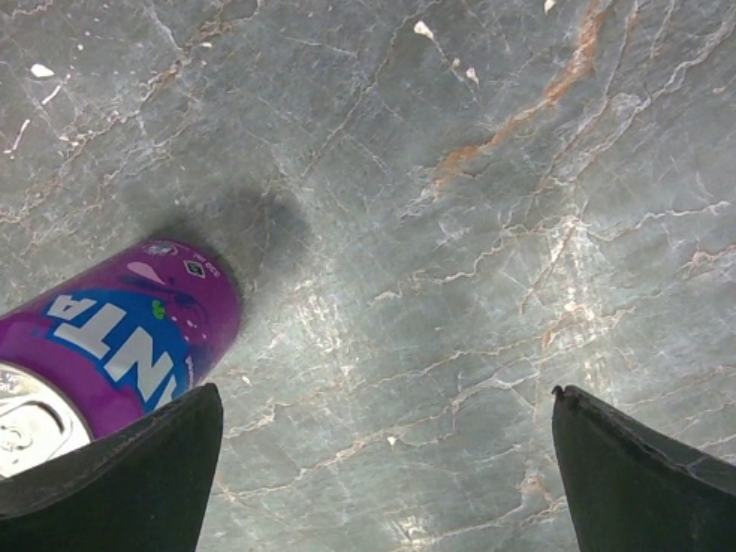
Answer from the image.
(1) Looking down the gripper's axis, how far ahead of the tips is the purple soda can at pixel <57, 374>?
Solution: ~19 mm
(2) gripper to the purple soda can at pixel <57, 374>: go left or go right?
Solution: Left
